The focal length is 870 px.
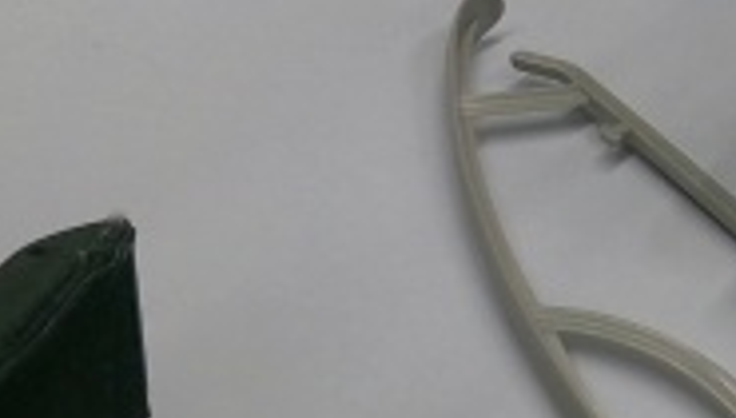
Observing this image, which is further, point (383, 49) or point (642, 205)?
point (383, 49)

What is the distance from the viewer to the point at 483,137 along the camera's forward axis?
13.31 inches

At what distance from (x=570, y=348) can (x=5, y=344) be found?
0.214m

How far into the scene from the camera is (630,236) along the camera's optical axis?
0.965 feet

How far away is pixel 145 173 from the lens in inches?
13.04

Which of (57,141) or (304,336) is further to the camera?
(57,141)

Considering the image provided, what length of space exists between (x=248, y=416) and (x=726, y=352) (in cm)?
14.4

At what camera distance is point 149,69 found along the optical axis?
1.247 feet

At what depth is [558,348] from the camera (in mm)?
257

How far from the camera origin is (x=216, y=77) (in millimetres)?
373

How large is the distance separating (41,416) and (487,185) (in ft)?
0.831

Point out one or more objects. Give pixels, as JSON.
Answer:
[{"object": "grey hanger", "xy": [586, 352]}]

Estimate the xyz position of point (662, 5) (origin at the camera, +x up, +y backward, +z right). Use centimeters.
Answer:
(9.4, -39.7, 13.7)

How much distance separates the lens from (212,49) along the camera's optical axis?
0.390m

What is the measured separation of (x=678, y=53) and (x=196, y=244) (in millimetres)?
219

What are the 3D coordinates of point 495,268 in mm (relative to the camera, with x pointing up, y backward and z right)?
(-20, -285, 42)

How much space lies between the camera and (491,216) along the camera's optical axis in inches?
11.68

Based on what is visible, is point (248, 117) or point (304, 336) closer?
point (304, 336)
